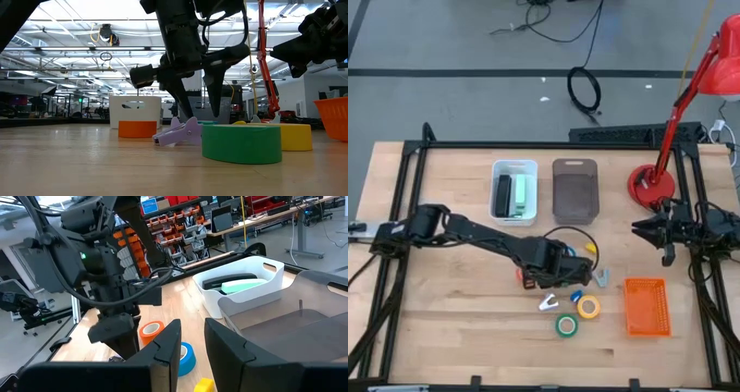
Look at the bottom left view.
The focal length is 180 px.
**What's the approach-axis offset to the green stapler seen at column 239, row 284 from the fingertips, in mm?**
326mm.

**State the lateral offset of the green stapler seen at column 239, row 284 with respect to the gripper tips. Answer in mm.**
Right: 150mm.

